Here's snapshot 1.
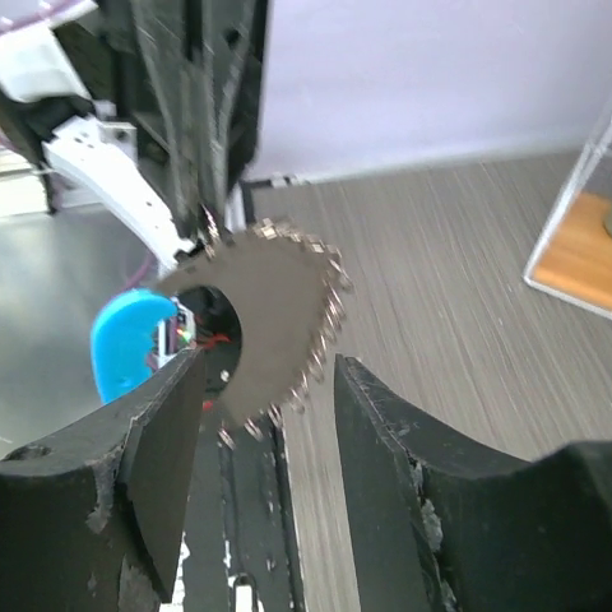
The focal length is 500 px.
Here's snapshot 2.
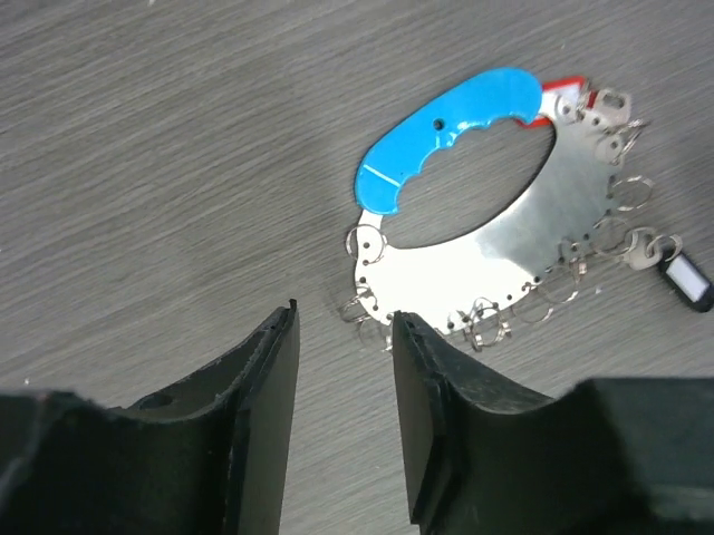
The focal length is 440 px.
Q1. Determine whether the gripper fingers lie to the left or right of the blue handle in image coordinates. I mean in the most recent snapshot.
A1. left

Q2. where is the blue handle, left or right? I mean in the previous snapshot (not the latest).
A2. left

